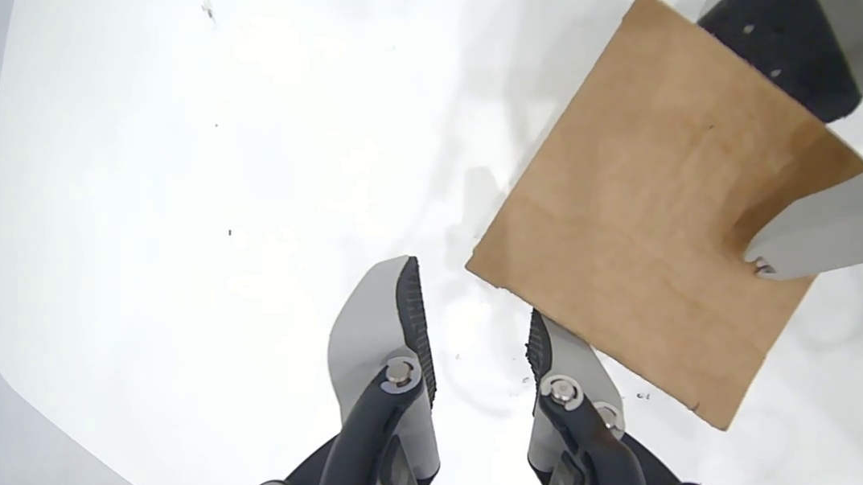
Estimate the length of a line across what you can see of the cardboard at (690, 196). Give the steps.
True span ≈ 8.1 cm
Edges: (595, 346), (766, 78)
Span in the image = √((766 − 595)² + (346 − 78)²) = 318 px
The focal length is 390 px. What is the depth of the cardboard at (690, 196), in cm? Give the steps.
Distance from the camera = focal length × true span ÷ span in the image = 390 × 8.1 ÷ 318 = 9.9 cm
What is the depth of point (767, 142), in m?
0.095
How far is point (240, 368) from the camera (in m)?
0.256
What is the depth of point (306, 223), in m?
0.211
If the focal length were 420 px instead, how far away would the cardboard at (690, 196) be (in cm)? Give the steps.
Distance from the camera = focal length × true span ÷ span in the image = 420 × 8.1 ÷ 318 = 10.7 cm
